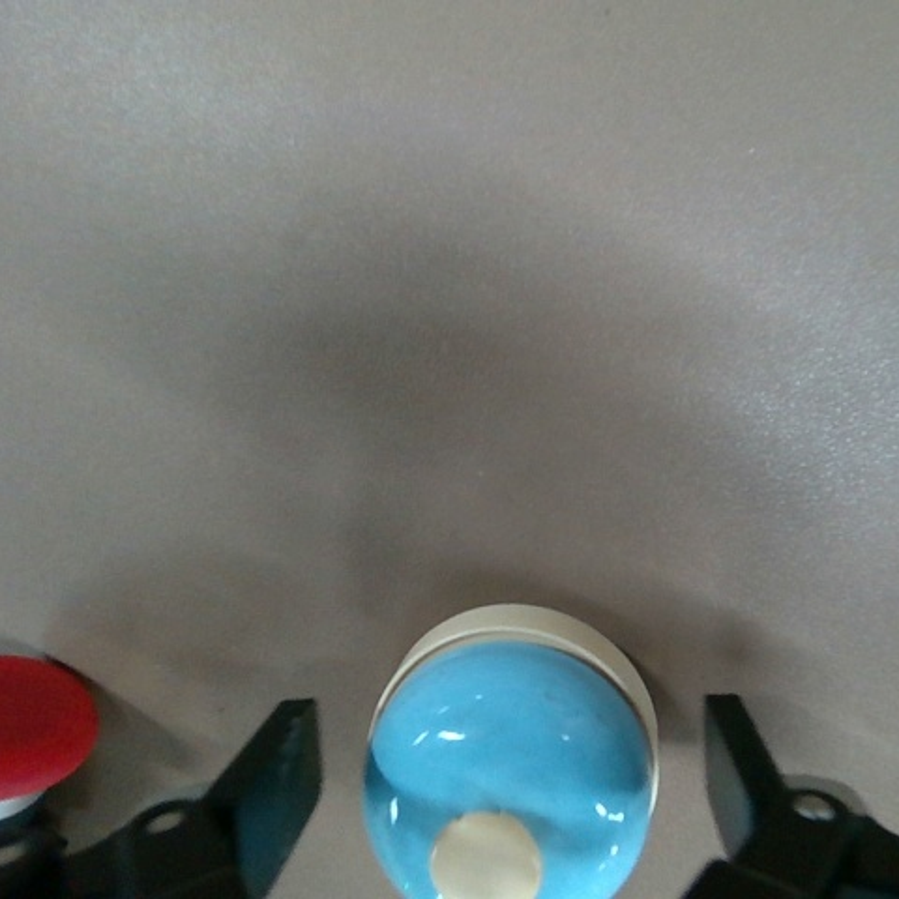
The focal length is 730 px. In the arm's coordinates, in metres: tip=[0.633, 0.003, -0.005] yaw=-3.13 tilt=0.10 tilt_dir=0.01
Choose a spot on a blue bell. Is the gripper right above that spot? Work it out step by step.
Blue bell: pixel (512, 768)
Going straight down, the gripper lands at: (511, 716)
Error right in the picture ≈ 0.005 m
Error up in the picture ≈ 0.006 m (measured parallel to the ground, though from here the point appears below the landing spot)
Picture right, in the arm's axes = (cos(yaw), sin(yaw)) = (cos(-3.13), sin(-3.13)) = (-1.000, -0.012)
Picture up, in the arm's axes = (-sin(yaw), cos(yaw)) = (0.012, -1.000)
Move = error right × picture right + error up × picture up = 0.005 × (-1.000, -0.012) + 0.006 × (0.012, -1.000) = (-0.005, -0.006) m
Goal = tip + move = (0.633, 0.003) + (-0.005, -0.006) = (0.628, -0.003) m
Distance to move = √((-0.005)² + (-0.006)²) = 0.008 m
Lined up (within 0.02 m)? 0.008 < 0.02, so yes
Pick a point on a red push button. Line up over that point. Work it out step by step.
Red push button: pixel (12, 733)
Going straight down, the gripper lands at: (511, 716)
Error right in the picture ≈ -0.102 m
Error up in the picture ≈ 0.003 m
Picture right, in the arm's axes = (cos(yaw), sin(yaw)) = (cos(-3.13), sin(-3.13)) = (-1.000, -0.012)
Picture up, in the arm's axes = (-sin(yaw), cos(yaw)) = (0.012, -1.000)
Move = error right × picture right + error up × picture up = -0.102 × (-1.000, -0.012) + 0.003 × (0.012, -1.000) = (0.102, -0.002) m
Goal = tip + move = (0.633, 0.003) + (0.102, -0.002) = (0.735, 0.001) m
Distance to move = √(0.102² + (-0.002)²) = 0.102 m
Lined up before moving (within 0.02 m)? 0.102 ≥ 0.02, so no
